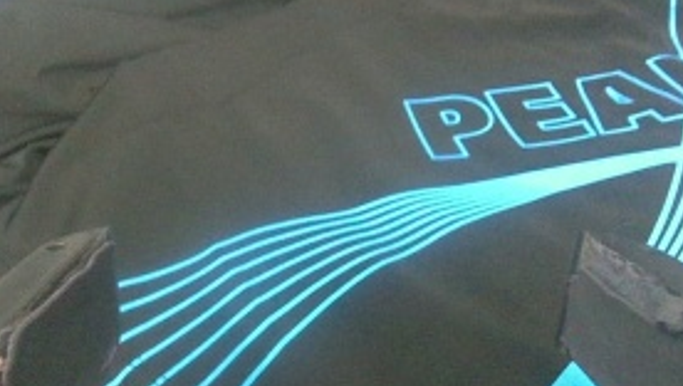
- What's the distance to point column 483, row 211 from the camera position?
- 19.2 centimeters
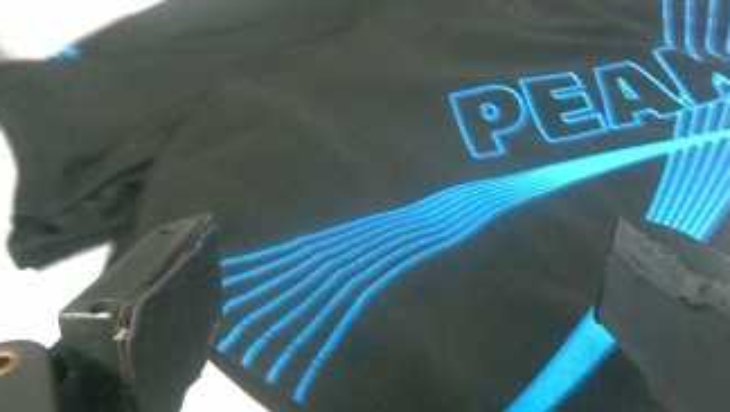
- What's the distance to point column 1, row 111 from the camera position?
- 29.3 centimeters
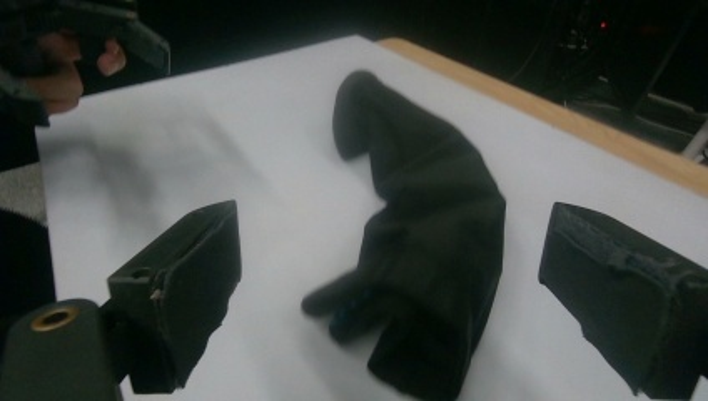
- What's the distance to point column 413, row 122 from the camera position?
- 32.9 centimeters
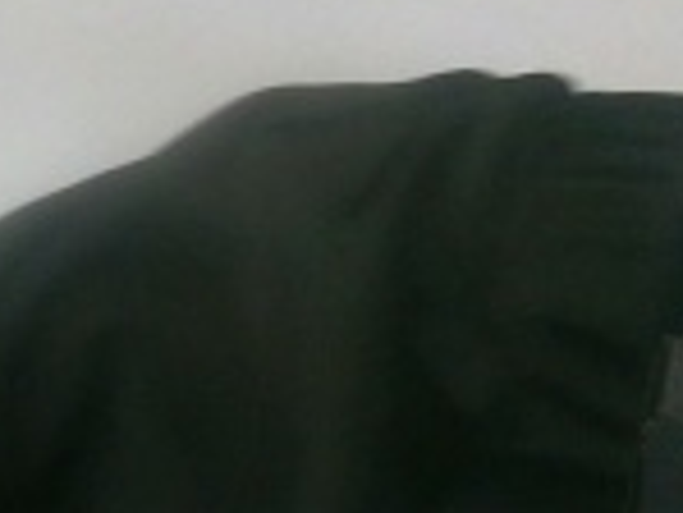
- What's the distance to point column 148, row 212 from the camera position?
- 21.3 centimeters
